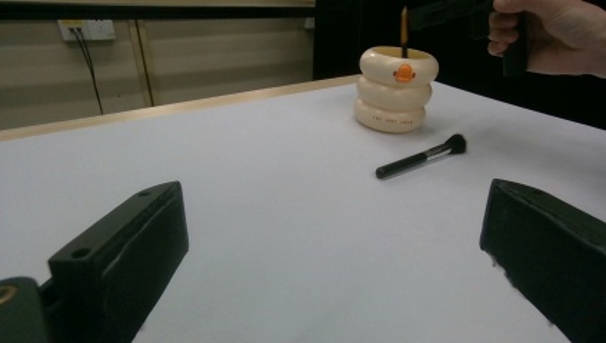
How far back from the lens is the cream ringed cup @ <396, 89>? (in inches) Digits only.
15.4
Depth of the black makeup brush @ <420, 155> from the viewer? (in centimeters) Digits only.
35.4
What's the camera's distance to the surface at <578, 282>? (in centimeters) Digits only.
6.4
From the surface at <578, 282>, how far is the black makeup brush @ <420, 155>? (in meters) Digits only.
0.303
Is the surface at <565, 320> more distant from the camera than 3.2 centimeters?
Yes
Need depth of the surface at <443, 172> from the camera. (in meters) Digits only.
0.347
